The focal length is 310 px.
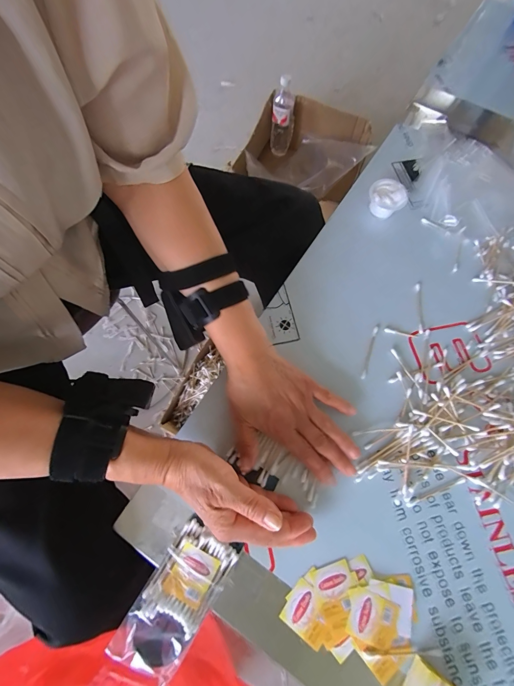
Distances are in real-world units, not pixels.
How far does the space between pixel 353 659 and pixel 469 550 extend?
155mm

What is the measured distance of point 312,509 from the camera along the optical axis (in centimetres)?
32.5

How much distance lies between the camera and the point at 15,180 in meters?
0.186

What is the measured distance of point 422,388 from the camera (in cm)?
36.8

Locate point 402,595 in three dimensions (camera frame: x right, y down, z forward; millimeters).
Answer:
(143, 247, 301)

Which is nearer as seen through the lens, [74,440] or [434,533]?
[74,440]

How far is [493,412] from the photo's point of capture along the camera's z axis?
35.0cm

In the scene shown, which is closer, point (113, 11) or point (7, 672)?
point (113, 11)

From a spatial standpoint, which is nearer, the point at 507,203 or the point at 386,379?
the point at 386,379

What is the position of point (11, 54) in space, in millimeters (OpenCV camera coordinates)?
(-130, -153, 163)

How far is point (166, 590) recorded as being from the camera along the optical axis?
290 millimetres

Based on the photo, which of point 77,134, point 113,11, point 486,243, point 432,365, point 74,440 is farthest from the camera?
point 486,243

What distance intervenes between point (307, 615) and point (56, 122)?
0.448 m

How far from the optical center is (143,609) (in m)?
0.287

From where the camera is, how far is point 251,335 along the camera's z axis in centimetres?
32.9

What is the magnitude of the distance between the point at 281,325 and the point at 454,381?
21.8 centimetres

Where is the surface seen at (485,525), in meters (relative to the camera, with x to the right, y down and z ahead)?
(0.243, 0.193, 0.326)

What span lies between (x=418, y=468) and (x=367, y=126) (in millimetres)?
1039

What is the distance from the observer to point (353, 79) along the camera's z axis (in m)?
1.243

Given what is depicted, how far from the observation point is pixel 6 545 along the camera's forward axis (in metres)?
0.266

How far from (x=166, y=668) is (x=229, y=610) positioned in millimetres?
71

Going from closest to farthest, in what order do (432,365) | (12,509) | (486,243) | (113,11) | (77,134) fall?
(113,11)
(77,134)
(12,509)
(432,365)
(486,243)

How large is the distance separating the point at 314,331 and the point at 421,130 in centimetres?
41.9
